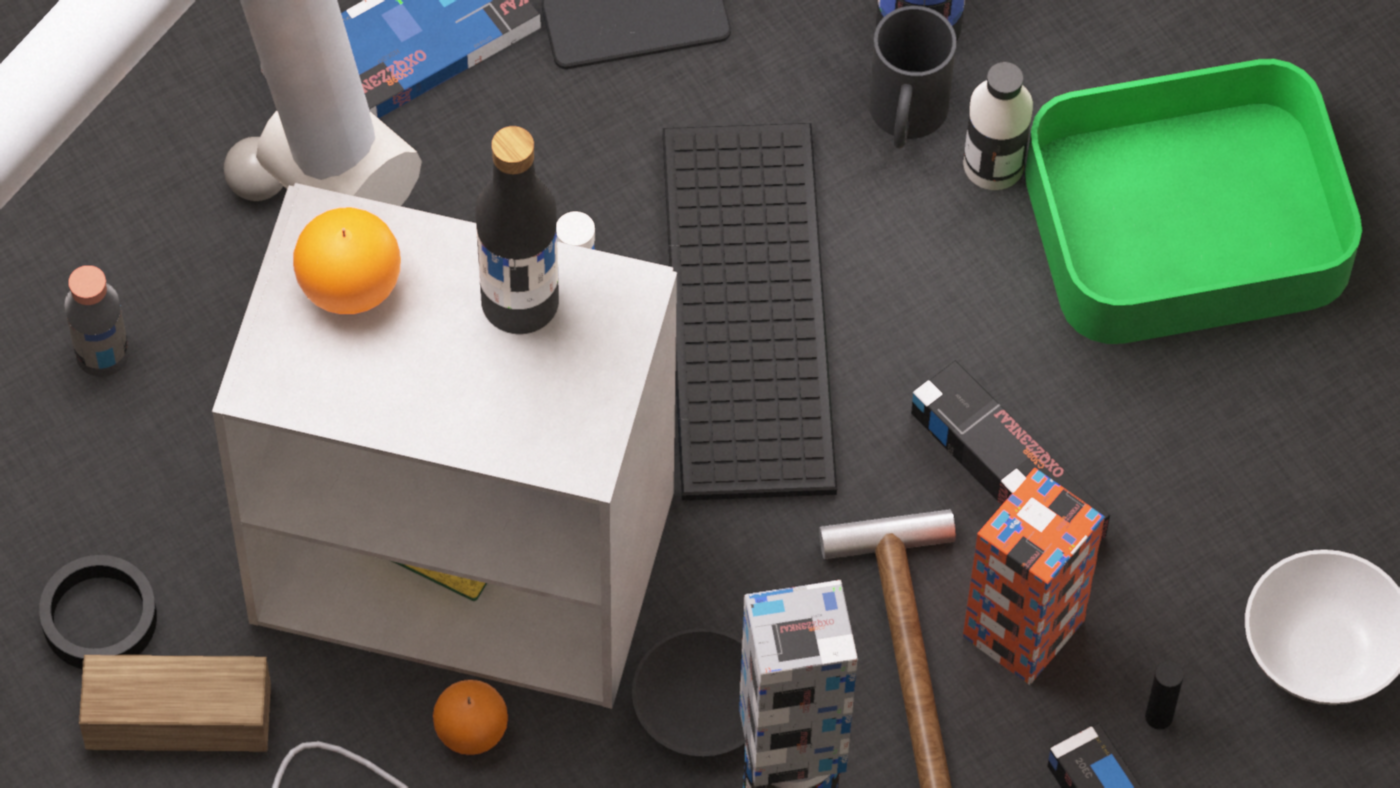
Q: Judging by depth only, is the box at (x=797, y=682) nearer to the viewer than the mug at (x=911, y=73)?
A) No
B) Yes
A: B)
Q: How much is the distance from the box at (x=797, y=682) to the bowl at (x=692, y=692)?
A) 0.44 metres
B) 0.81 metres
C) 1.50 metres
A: A)
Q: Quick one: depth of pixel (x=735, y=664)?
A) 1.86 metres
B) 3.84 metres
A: B)
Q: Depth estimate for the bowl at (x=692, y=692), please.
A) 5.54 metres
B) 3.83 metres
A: B)
